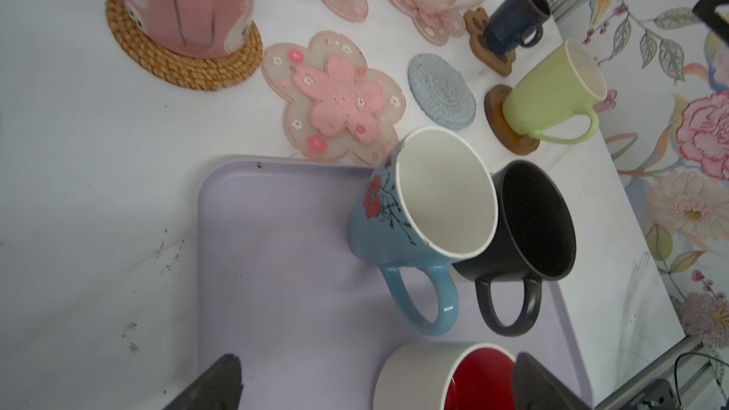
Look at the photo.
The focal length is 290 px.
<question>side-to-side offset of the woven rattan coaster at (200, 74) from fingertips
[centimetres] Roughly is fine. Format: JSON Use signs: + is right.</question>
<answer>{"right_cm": -14}</answer>
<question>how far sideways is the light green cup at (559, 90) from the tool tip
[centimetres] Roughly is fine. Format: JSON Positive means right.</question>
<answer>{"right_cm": 23}</answer>
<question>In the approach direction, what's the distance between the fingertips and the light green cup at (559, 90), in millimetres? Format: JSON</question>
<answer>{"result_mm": 316}</answer>
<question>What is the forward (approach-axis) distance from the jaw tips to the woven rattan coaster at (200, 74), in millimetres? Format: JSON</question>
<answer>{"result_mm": 191}</answer>
